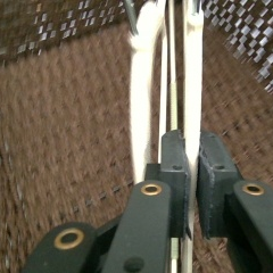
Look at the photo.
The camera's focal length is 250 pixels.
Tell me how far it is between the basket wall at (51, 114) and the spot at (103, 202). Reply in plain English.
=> About 10.1 cm, straight-line.
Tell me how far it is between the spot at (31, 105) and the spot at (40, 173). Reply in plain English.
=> About 7.3 cm, straight-line.
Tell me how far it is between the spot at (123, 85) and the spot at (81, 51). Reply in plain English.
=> About 6.7 cm, straight-line.
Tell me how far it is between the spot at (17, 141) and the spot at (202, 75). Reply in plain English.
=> About 19.2 cm, straight-line.
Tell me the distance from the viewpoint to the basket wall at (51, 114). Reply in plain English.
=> Approximately 24.7 cm.
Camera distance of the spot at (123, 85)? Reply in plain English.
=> Depth: 25.3 cm.
